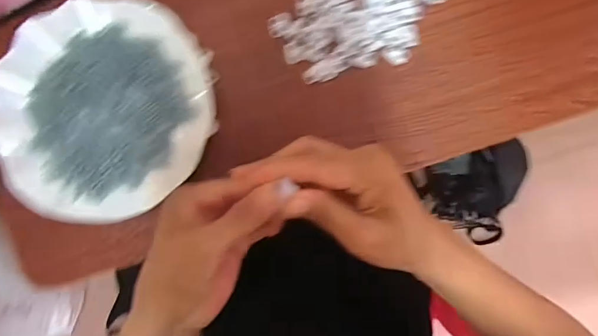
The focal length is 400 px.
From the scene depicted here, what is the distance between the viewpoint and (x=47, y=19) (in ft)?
1.132

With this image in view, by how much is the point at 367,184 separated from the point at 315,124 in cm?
14.5

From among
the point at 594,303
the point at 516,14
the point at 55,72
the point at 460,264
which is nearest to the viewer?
the point at 460,264

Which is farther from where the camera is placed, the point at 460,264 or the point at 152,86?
the point at 152,86

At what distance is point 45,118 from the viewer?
343mm

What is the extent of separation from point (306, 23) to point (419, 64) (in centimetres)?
11.3

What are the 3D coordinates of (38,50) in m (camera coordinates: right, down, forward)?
(-0.234, -0.105, 0.355)

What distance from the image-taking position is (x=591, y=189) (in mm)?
872

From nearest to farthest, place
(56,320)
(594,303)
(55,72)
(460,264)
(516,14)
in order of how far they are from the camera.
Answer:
(460,264), (55,72), (516,14), (56,320), (594,303)

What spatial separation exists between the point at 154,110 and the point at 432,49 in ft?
0.857

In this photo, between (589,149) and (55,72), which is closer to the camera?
(55,72)

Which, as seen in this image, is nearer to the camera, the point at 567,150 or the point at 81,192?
the point at 81,192

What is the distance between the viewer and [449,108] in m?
0.367

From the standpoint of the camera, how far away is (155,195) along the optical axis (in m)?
0.331

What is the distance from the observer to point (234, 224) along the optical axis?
0.846 feet

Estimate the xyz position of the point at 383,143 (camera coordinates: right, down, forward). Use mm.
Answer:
(74, -22, 358)

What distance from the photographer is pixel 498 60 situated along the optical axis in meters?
0.372

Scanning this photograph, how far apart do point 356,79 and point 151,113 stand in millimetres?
192

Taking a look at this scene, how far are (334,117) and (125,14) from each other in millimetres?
203

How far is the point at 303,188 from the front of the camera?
0.833 ft

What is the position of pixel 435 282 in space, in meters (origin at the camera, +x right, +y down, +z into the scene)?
(0.100, 0.084, 0.299)

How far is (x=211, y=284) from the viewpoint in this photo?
263 millimetres
